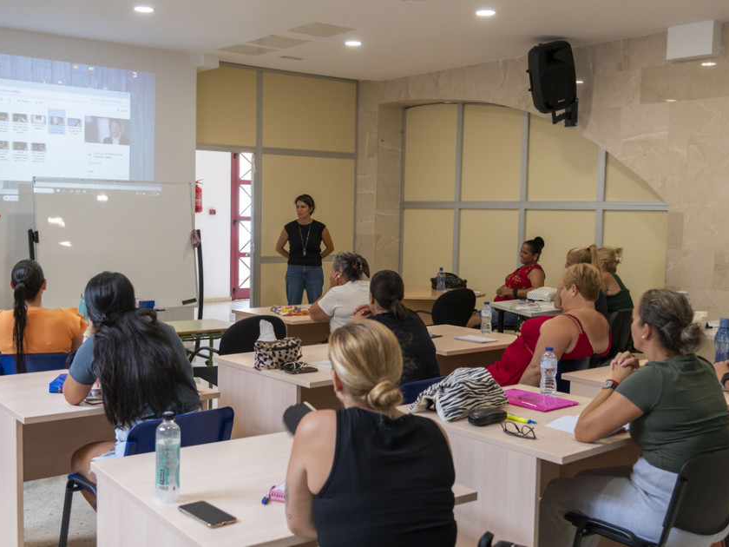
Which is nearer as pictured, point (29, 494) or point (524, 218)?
point (29, 494)

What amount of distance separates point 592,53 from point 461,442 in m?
5.71

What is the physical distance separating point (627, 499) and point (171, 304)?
604 centimetres

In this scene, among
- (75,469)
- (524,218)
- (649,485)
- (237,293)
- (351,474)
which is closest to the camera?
(351,474)

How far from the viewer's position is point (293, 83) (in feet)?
30.5

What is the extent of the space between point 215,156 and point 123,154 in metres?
4.22

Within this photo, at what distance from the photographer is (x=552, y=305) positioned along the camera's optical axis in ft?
22.5

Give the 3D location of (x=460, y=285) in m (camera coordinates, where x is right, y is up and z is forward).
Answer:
(1.04, -0.13, 8.41)

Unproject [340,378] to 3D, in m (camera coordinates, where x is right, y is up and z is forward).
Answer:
(-0.06, -0.28, 2.05)

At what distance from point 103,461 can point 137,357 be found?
477 mm

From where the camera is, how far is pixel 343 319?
17.5 ft

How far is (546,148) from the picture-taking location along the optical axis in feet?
27.7

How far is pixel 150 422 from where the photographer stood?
2.69 m

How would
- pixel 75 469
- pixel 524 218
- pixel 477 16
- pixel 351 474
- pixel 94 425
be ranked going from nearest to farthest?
1. pixel 351 474
2. pixel 75 469
3. pixel 94 425
4. pixel 477 16
5. pixel 524 218

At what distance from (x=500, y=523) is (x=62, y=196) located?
19.3 feet

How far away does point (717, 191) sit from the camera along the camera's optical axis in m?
6.71

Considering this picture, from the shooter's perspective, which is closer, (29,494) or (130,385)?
(130,385)

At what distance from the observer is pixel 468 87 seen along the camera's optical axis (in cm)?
869

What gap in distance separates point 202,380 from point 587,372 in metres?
2.85

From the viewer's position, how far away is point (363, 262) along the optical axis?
5464 millimetres

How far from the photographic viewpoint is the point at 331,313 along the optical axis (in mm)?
5382

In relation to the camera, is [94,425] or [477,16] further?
[477,16]

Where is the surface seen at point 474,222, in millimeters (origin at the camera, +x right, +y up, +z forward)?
(1302, 604, 9242)
